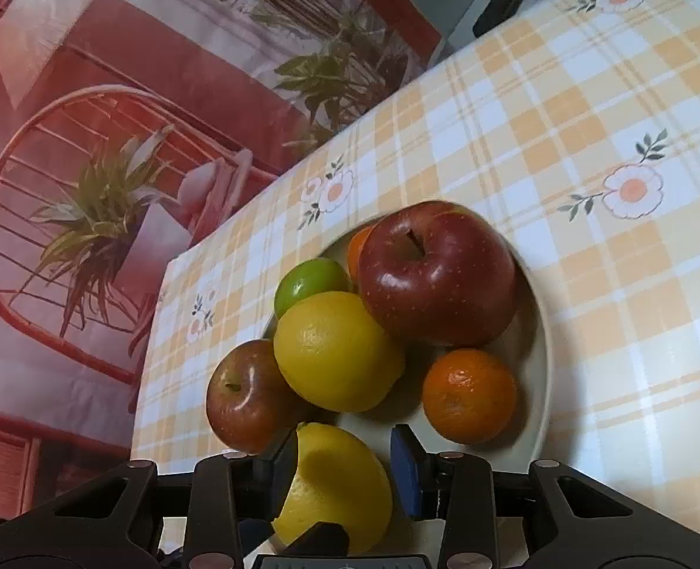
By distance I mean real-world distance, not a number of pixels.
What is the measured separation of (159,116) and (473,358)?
60.8 centimetres

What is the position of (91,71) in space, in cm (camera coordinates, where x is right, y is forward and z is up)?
(-36.8, 50.1, 32.2)

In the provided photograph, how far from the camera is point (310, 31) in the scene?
68.9 cm

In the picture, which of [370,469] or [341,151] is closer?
[370,469]

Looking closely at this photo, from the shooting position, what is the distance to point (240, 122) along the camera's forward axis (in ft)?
2.182

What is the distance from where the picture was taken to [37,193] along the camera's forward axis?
0.491m

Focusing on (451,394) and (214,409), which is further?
(214,409)

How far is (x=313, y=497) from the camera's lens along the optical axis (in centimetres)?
15.8

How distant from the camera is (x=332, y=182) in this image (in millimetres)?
352

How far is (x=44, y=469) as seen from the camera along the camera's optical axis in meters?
0.534

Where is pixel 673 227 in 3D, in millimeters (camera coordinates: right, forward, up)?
(134, 145, 28)

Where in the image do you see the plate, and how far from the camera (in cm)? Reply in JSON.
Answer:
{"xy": [544, 357], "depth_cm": 14.9}

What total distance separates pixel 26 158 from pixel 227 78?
334mm

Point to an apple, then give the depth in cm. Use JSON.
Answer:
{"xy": [437, 274], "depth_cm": 15.6}

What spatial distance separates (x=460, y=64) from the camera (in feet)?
0.978

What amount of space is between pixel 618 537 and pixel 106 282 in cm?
66.6

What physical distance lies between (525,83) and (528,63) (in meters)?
0.020

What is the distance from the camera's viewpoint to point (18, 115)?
1.469 feet

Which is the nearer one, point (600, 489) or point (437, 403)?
point (600, 489)
